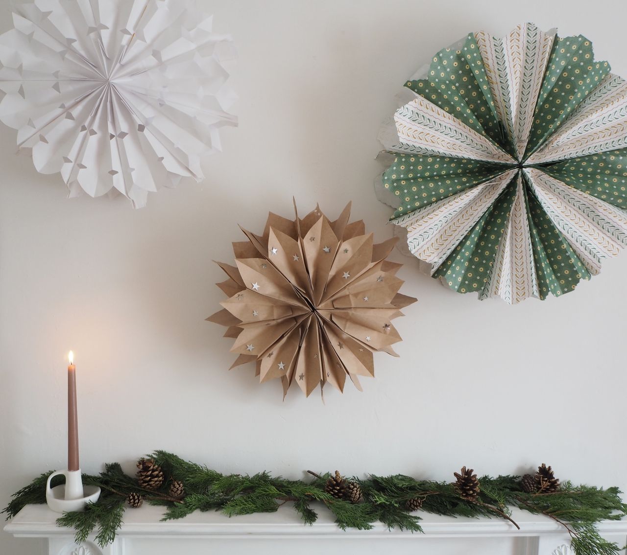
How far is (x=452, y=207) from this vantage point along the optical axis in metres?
0.88

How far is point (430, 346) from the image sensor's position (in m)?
0.99

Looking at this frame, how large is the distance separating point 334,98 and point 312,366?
532mm

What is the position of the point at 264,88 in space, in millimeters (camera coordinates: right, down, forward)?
(-98, -376, 958)

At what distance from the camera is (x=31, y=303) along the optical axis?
0.96 m

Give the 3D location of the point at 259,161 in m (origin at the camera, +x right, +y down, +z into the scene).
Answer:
(-0.11, -0.23, 0.96)

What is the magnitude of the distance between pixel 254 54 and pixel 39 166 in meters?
0.45

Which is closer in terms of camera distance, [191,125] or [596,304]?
[191,125]

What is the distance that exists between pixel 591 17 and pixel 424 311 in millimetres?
691

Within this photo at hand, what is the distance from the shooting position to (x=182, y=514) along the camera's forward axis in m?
0.88

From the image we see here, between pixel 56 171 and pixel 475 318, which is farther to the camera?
pixel 475 318

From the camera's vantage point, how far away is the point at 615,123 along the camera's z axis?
2.86ft

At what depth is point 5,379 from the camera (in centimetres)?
95

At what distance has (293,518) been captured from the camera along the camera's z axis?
2.91ft

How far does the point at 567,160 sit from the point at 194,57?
695mm

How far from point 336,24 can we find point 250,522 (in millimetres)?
965

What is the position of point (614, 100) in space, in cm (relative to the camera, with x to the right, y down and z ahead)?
(54, -32, 86)

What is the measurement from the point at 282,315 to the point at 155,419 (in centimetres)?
35

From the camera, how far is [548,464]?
39.9 inches

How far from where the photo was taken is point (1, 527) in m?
0.97
